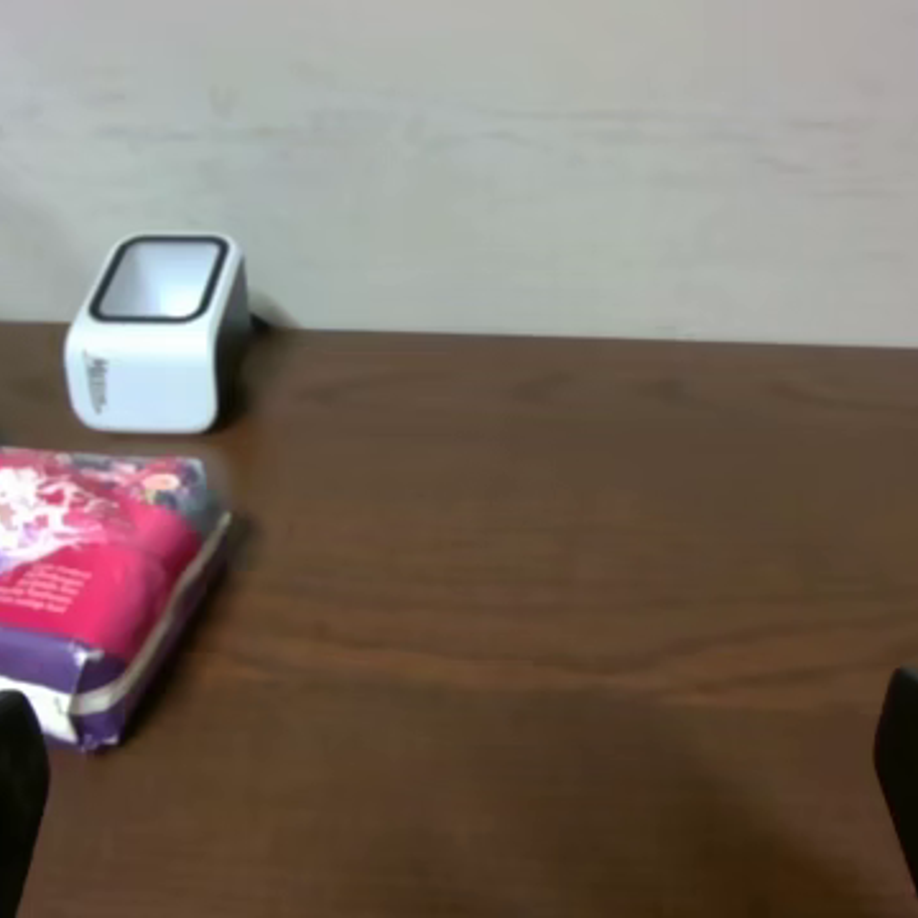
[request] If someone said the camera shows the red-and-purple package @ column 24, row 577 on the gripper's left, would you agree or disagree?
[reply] agree
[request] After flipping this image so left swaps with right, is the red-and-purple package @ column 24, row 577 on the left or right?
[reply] right
